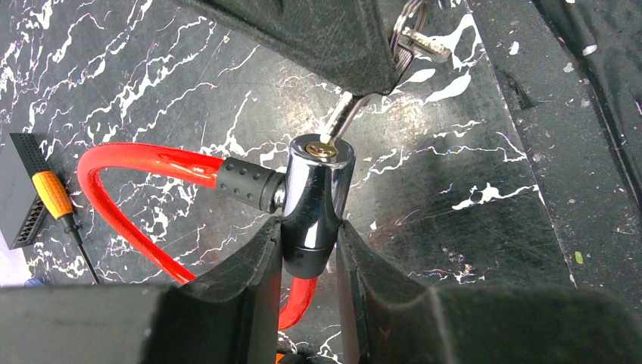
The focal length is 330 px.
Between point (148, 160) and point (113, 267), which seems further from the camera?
point (113, 267)

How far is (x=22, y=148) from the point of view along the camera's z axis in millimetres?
437

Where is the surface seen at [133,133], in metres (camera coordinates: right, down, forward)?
(-0.189, -0.053, 0.339)

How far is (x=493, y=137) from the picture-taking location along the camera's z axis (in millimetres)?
179

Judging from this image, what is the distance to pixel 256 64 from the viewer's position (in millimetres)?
251

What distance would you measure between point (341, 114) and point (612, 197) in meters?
0.156

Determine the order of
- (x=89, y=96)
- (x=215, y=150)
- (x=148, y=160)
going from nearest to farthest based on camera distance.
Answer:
1. (x=148, y=160)
2. (x=215, y=150)
3. (x=89, y=96)

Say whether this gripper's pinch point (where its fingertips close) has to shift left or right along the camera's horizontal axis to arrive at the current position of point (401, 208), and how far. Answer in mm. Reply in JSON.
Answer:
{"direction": "right", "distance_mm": 58}

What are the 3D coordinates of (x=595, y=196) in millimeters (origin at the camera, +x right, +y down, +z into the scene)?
(146, 6, 168)

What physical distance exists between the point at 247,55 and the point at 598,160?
0.233 metres

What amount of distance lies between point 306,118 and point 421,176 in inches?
3.54

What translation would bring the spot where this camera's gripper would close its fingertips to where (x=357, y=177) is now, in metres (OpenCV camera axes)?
(0.031, -0.023, 0.073)

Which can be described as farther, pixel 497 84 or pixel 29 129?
pixel 29 129

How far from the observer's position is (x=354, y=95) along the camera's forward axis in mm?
102

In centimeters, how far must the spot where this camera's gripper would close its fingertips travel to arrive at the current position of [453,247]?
10.1

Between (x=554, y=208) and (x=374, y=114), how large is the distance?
115 millimetres

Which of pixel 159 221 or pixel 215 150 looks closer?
pixel 215 150

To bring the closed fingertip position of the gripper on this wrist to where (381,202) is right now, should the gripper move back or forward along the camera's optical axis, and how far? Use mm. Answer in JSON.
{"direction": "forward", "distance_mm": 67}

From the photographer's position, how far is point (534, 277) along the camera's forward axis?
0.178 metres

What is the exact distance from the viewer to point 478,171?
185 millimetres

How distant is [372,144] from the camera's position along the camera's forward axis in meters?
0.214

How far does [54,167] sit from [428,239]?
0.484m

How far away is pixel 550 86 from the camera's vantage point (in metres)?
0.172

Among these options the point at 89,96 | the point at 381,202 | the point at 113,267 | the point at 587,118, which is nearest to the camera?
the point at 587,118

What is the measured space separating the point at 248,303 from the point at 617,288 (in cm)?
20.2

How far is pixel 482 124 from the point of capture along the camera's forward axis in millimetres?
181

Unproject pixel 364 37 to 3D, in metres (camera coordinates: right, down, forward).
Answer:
(0.013, -0.039, 0.086)
